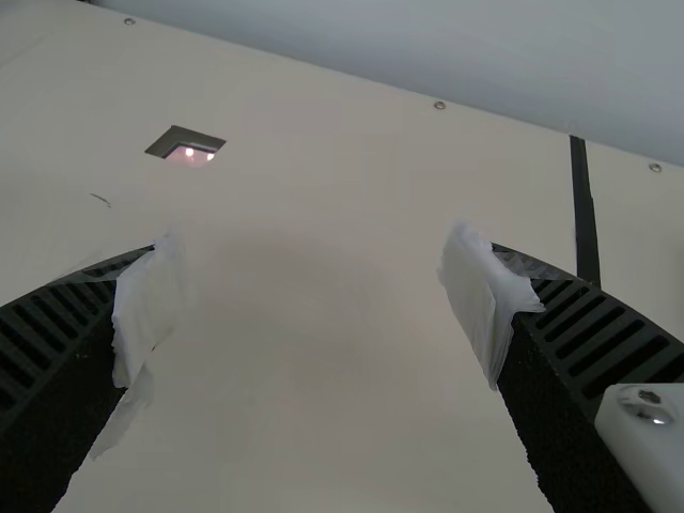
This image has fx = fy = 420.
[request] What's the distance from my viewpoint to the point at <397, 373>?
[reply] The camera is 0.287 metres from the point at <397, 373>.
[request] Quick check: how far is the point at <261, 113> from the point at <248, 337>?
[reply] They're about 0.275 metres apart.
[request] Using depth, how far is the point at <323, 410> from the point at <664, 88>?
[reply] Roughly 0.524 metres in a straight line.
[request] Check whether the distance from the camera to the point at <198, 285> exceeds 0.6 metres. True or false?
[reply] False
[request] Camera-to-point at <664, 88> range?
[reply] Maybe 0.477 metres.
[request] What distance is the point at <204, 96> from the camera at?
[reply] Around 0.473 metres.
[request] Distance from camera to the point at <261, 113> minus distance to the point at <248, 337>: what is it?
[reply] It's 0.171 metres deeper.
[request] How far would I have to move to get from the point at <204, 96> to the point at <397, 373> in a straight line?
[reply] I'd say 0.374 metres.
